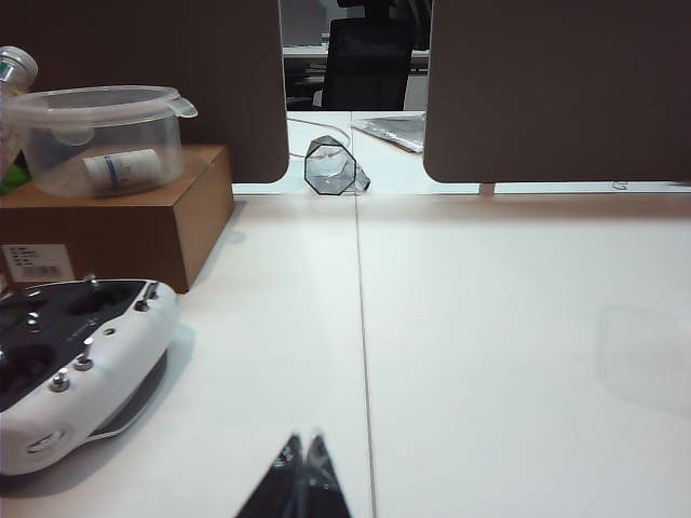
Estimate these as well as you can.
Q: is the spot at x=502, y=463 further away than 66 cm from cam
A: Nope.
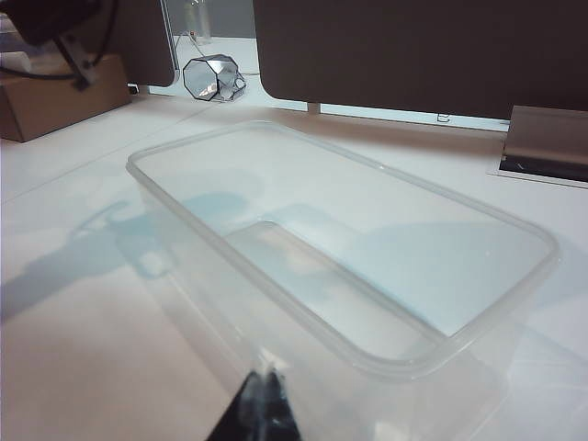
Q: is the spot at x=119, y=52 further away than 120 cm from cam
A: Nope.
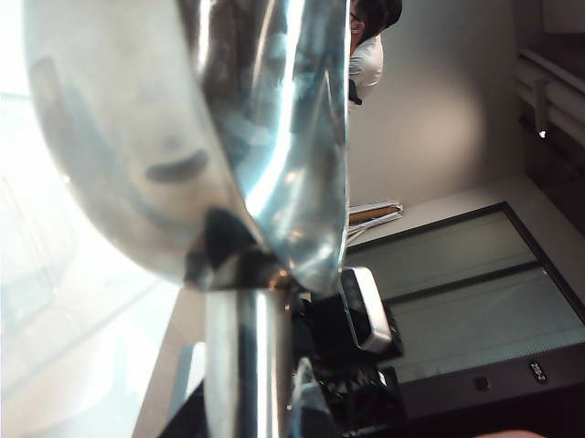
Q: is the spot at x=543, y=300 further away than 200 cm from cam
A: Yep.
